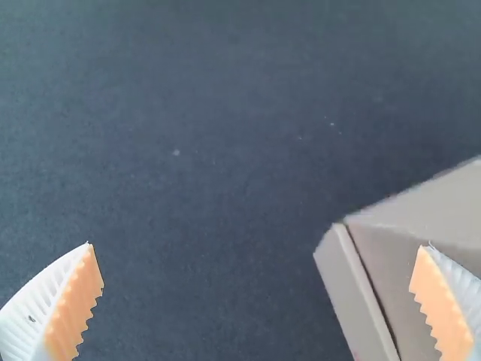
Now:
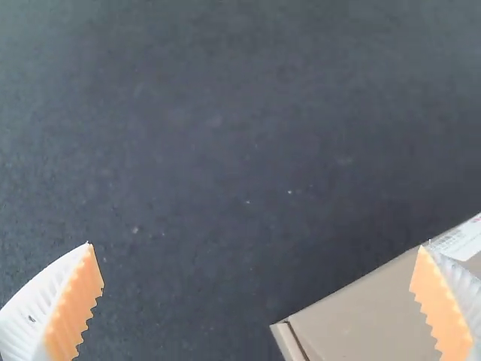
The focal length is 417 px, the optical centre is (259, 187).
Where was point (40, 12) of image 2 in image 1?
out of view
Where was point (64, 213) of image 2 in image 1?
[102, 136]
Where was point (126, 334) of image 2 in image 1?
[159, 259]
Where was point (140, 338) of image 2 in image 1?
[175, 263]
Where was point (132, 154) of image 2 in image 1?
[178, 83]
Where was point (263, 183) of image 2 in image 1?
[308, 116]
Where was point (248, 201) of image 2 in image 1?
[293, 131]
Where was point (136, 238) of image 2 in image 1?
[178, 161]
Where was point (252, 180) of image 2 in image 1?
[297, 112]
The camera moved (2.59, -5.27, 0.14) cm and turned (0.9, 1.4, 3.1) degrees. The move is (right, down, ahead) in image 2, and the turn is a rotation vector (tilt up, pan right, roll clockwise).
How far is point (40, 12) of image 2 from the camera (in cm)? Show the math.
Same point in image 1: out of view, so can't triangulate
Depth by eye ~ 41.6 cm
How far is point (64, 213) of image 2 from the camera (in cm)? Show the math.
Same point in image 1: (102, 136)
Lens distortion: too large to triangulate
Depth by eye ~ 32.3 cm
